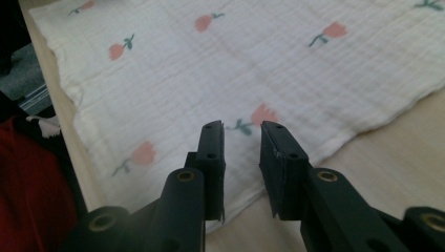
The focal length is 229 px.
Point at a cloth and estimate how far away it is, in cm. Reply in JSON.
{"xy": [210, 68], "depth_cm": 17.2}
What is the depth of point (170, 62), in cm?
18.3
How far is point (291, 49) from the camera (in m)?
0.165
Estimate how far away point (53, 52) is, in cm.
22.1
